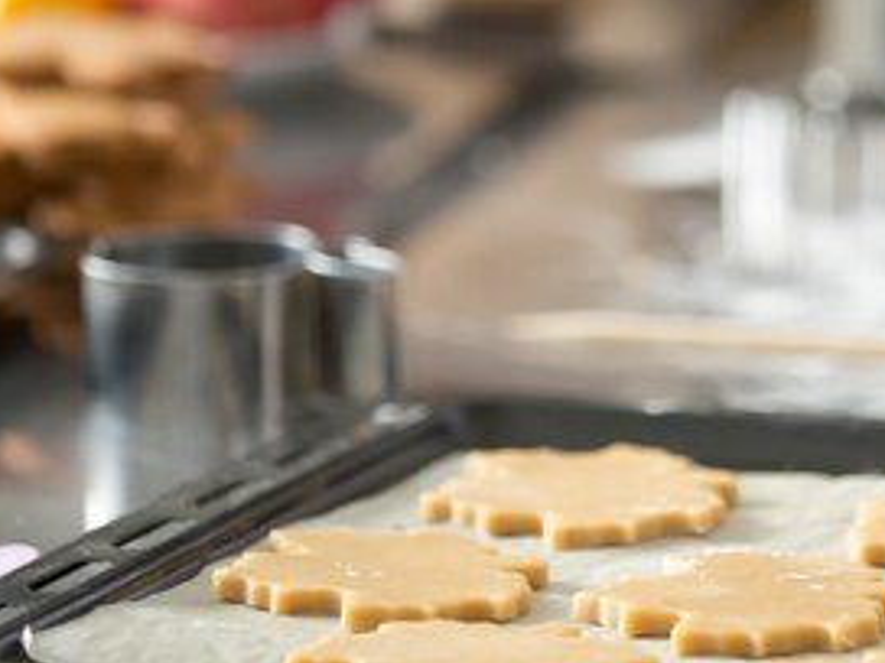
[INFO] depth reading for the round metal cookie cutter at column 850, row 157 (m): 1.9
[INFO] the metal cookie cutter at column 232, row 329 camera depth (m): 1.5
